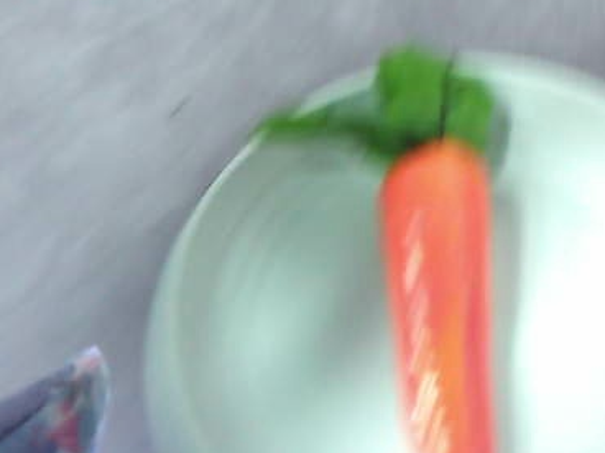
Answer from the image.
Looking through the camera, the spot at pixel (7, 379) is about 29.8 cm away.
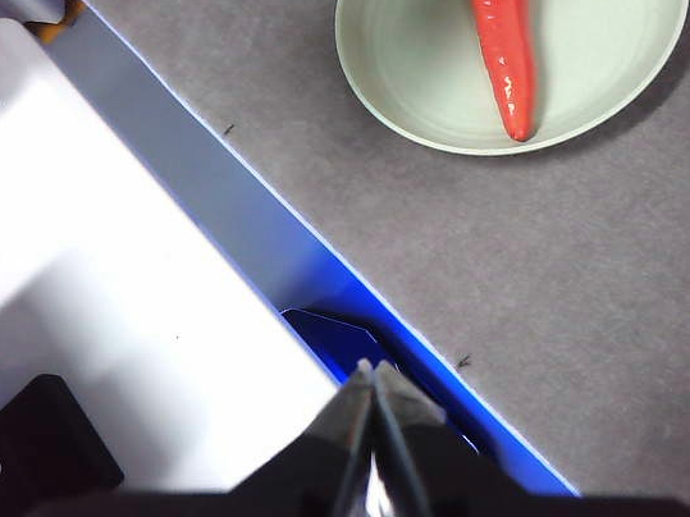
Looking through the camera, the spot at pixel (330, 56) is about 38.5 cm away.
